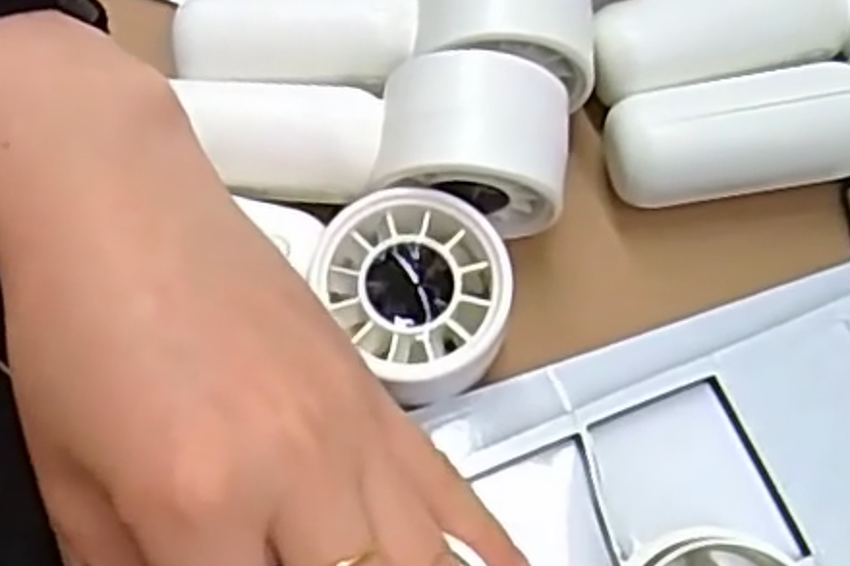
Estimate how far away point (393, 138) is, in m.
0.264
